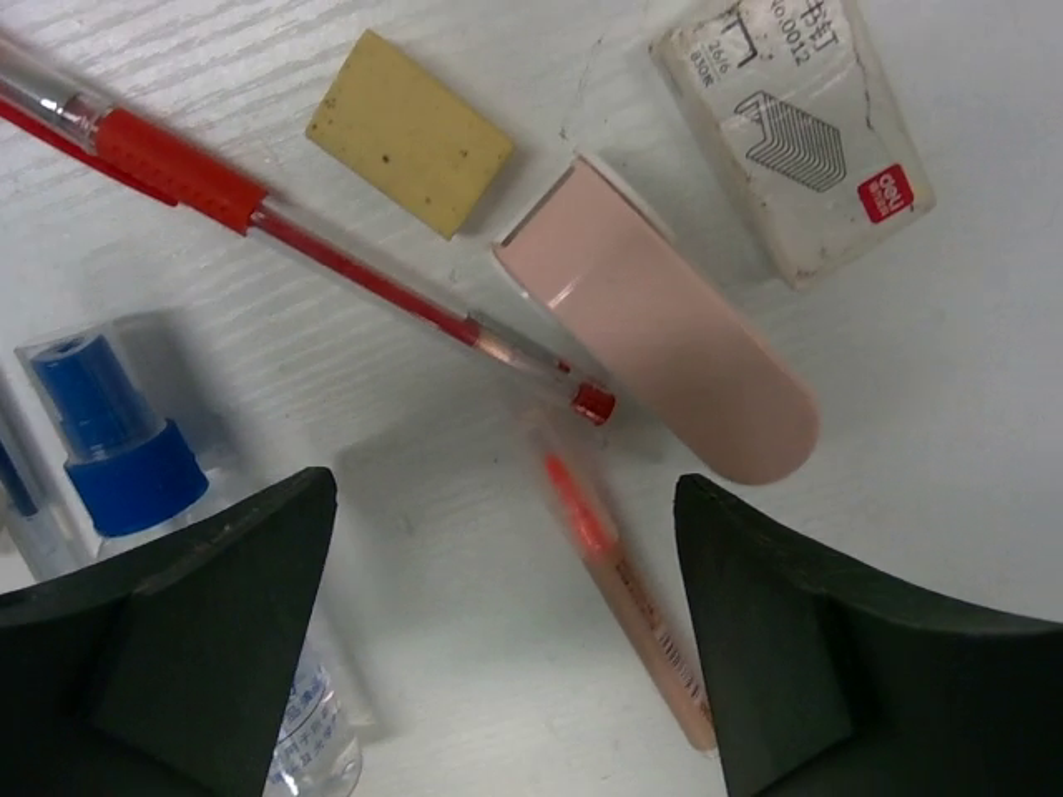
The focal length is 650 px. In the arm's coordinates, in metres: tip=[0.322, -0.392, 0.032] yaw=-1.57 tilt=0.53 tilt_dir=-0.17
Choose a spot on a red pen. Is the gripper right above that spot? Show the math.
Red pen: at (75, 120)
Spot straight below the gripper: (499, 471)
Error right in the picture ≈ -0.076 m
Error up in the picture ≈ 0.076 m
Picture right, in the arm's axes = (cos(yaw), sin(yaw)) = (cos(-1.57), sin(-1.57)) = (0.001, -1.000)
Picture up, in the arm's axes = (-sin(yaw), cos(yaw)) = (1.000, 0.001)
Move = error right × picture right + error up × picture up = -0.076 × (0.001, -1.000) + 0.076 × (1.000, 0.001) = (0.076, 0.076) m
Target = tip + move = (0.322, -0.392) + (0.076, 0.076) = (0.398, -0.316) m
Length of the move = √(0.076² + 0.076²) = 0.107 m
Lined up (within 0.02 m)? 0.107 ≥ 0.02, so no
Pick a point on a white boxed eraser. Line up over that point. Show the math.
White boxed eraser: at (781, 87)
Spot straight below the gripper: (499, 471)
Error right in the picture ≈ 0.049 m
Error up in the picture ≈ 0.081 m
Picture right, in the arm's axes = (cos(yaw), sin(yaw)) = (cos(-1.57), sin(-1.57)) = (0.001, -1.000)
Picture up, in the arm's axes = (-sin(yaw), cos(yaw)) = (1.000, 0.001)
Move = error right × picture right + error up × picture up = 0.049 × (0.001, -1.000) + 0.081 × (1.000, 0.001) = (0.081, -0.049) m
Target = tip + move = (0.322, -0.392) + (0.081, -0.049) = (0.403, -0.441) m
Length of the move = √(0.081² + (-0.049)²) = 0.095 m
Lined up before moving (within 0.02 m)? 0.095 ≥ 0.02, so no
